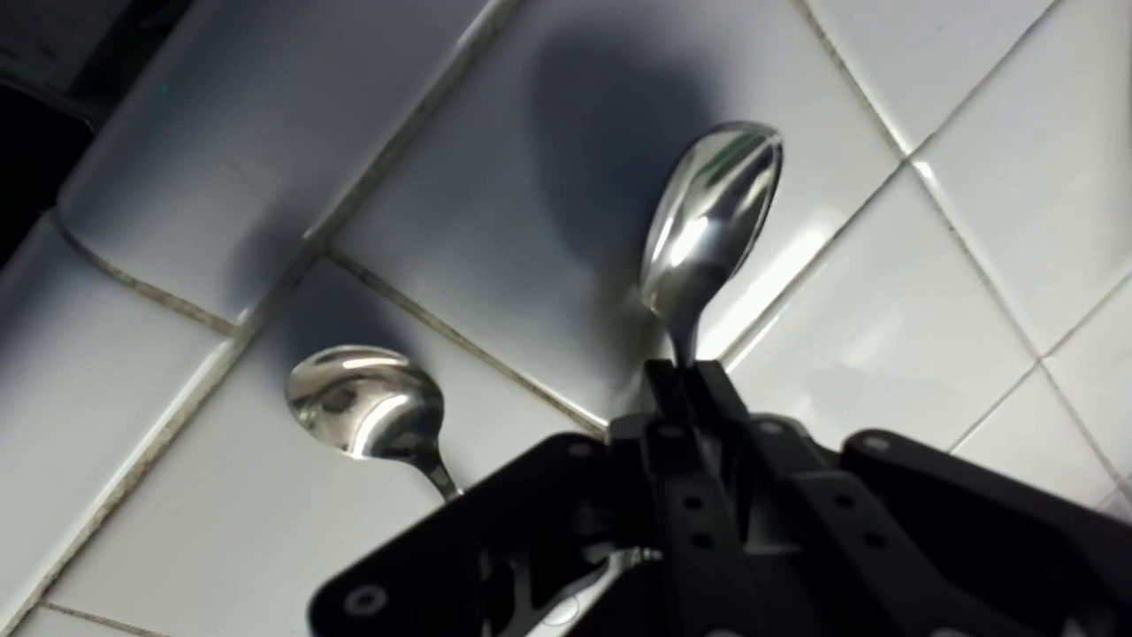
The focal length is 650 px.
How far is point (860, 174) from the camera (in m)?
0.178
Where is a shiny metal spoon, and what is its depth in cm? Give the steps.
Location: (721, 187)
Endpoints: (663, 321), (751, 123)
Apparent size = sqrt((751 - 663)^2 + (321 - 123)^2) = 217 px
Actual size: about 5.1 cm
Depth = focal length * actual size / apparent size = 650 * 5.1 / 217 = 15.3 cm
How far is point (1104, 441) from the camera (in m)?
0.275
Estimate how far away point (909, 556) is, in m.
0.086
